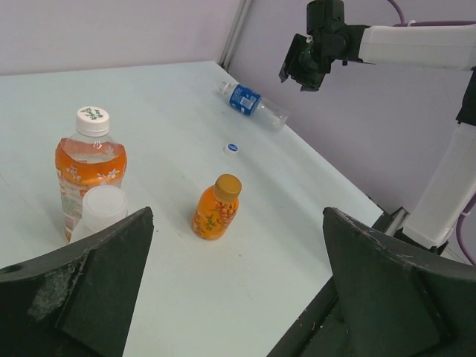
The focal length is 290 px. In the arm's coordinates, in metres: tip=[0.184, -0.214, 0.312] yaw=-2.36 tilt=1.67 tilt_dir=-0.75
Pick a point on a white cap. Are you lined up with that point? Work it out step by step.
White cap: at (91, 118)
Spot straight below the gripper: below the image
Offset right in the image ≈ -0.119 m
Offset up in the image ≈ 0.147 m
Image right, in the arm's axes = (cos(yaw), sin(yaw)) = (cos(-2.36), sin(-2.36)) = (-0.710, -0.704)
Image up, in the arm's axes = (-sin(yaw), cos(yaw)) = (0.704, -0.710)
Move = offset right · image right + offset up · image up = -0.119 · (-0.710, -0.704) + 0.147 · (0.704, -0.710) = (0.188, -0.021) m
Goal = tip + move = (0.184, -0.214) + (0.188, -0.021) = (0.372, -0.235) m
Distance to move = √(0.188² + (-0.021)²) = 0.189 m
Lined up (within 0.02 m)? 0.189 ≥ 0.02, so no
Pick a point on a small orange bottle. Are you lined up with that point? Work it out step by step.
Small orange bottle: at (217, 207)
Spot straight below the gripper: below the image
Offset right in the image ≈ 0.049 m
Offset up in the image ≈ 0.193 m
Image right, in the arm's axes = (cos(yaw), sin(yaw)) = (cos(-2.36), sin(-2.36)) = (-0.710, -0.704)
Image up, in the arm's axes = (-sin(yaw), cos(yaw)) = (0.704, -0.710)
Move = offset right · image right + offset up · image up = 0.049 · (-0.710, -0.704) + 0.193 · (0.704, -0.710) = (0.101, -0.172) m
Goal = tip + move = (0.184, -0.214) + (0.101, -0.172) = (0.285, -0.386) m
Distance to move = √(0.101² + (-0.172)²) = 0.199 m
Lined up (within 0.02 m)? 0.199 ≥ 0.02, so no
